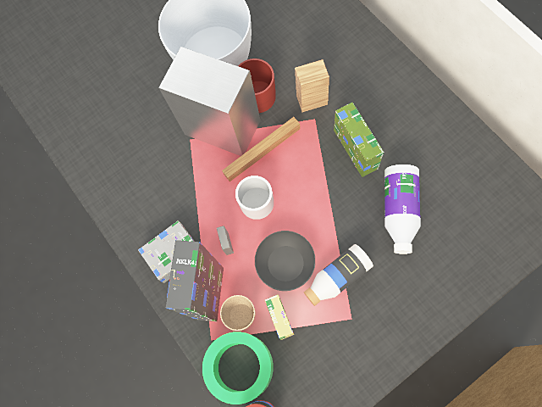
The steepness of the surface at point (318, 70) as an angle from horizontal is 0°.
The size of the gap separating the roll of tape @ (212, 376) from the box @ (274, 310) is 27 millimeters.
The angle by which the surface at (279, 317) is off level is 0°.
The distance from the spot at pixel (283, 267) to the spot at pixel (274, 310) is 92 millimeters.
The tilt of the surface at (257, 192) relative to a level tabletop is 2°.
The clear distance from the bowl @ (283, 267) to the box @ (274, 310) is 8 millimeters.
